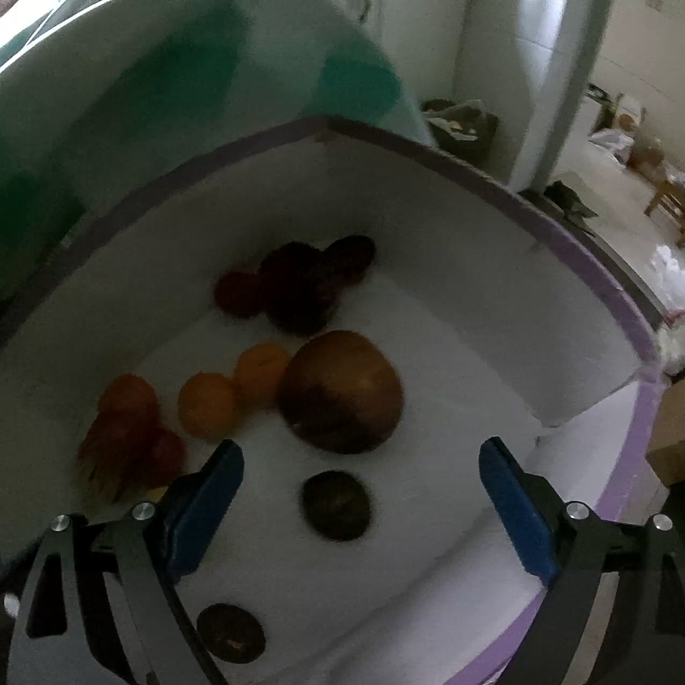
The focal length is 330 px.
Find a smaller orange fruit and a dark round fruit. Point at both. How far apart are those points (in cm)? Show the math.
Smaller orange fruit: pixel (258, 373), depth ≈ 19.0 cm
Dark round fruit: pixel (335, 501), depth ≈ 17.0 cm
Gap across the image ≈ 8.5 cm
Depth gap = 19.0 − 17.0 = 2.0 cm
Total distance = √(gap across the image² + depth gap²) = √(8.5² + 2.0²) = 8.7 cm
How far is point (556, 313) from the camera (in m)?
0.160
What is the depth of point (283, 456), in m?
0.195
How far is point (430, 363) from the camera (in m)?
0.228
